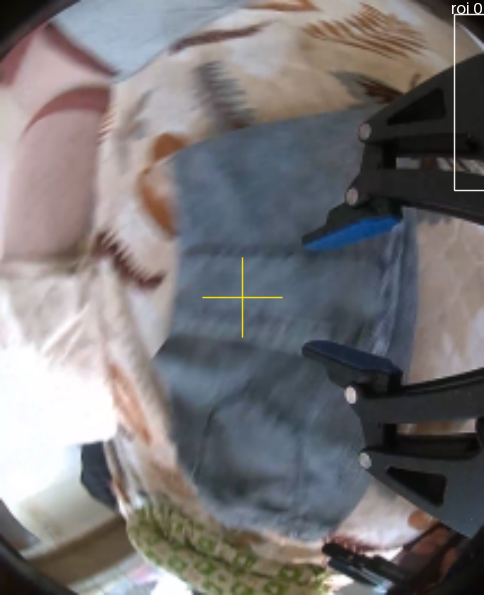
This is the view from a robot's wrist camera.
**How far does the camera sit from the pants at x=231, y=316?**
Around 0.193 m

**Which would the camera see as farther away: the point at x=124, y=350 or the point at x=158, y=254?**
The point at x=124, y=350

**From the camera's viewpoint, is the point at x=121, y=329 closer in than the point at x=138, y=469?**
Yes

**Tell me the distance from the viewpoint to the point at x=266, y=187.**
Around 0.161 m

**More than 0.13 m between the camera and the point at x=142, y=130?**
Yes

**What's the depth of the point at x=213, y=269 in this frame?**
Around 0.192 m

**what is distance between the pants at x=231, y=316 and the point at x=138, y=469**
Around 0.501 m

